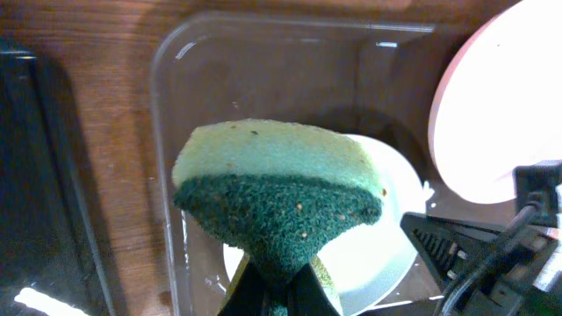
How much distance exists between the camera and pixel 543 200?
0.591 feet

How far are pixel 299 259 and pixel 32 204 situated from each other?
233mm

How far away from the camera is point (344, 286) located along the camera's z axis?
0.956 feet

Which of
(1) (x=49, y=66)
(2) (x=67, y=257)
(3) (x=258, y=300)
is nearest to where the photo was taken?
(3) (x=258, y=300)

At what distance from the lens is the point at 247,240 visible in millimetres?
72

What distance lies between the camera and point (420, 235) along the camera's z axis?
264mm

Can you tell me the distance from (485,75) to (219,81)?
9.19 inches

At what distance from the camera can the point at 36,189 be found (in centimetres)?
20.7

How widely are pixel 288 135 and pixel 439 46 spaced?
0.785 feet

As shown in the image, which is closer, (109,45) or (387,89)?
(109,45)

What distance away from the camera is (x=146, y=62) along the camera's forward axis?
203 mm

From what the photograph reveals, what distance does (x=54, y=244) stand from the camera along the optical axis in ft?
0.72

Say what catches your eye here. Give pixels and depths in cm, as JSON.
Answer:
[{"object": "tray", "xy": [281, 79], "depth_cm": 22.7}]

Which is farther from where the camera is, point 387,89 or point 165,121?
point 387,89

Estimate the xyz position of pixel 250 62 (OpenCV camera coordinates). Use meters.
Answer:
(-0.024, -0.073, 0.218)

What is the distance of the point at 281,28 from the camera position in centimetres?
21.5

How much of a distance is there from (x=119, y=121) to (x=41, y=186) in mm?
75

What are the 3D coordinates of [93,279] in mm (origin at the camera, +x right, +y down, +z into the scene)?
(-156, 101, 234)
